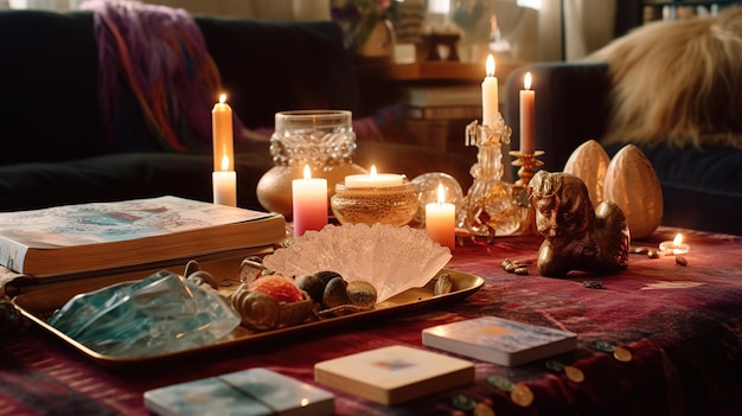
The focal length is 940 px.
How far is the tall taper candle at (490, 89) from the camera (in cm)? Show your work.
Edges: (490, 53), (490, 125)
Actual span ≈ 9.9 cm
Apparent span = 125 − 53 = 72 px
Distance from the camera = focal length × actual span / apparent span = 940 × 9.9 / 72 = 129.2 cm
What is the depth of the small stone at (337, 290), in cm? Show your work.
Edges: (334, 277), (334, 307)
Actual span ≈ 2.6 cm
Apparent span = 307 − 277 = 30 px
Distance from the camera = focal length × actual span / apparent span = 940 × 2.6 / 30 = 81.5 cm
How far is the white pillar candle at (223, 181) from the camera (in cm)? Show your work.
Edges: (224, 156), (225, 205)
Actual span ≈ 6.9 cm
Apparent span = √((225 − 224)² + (205 − 156)²) = 49 px
Distance from the camera = focal length × actual span / apparent span = 940 × 6.9 / 49 = 132.4 cm
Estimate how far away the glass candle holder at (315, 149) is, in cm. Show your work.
Edges: (291, 111), (291, 220)
Actual span ≈ 16.6 cm
Apparent span = 220 − 111 = 109 px
Distance from the camera = focal length × actual span / apparent span = 940 × 16.6 / 109 = 143.2 cm
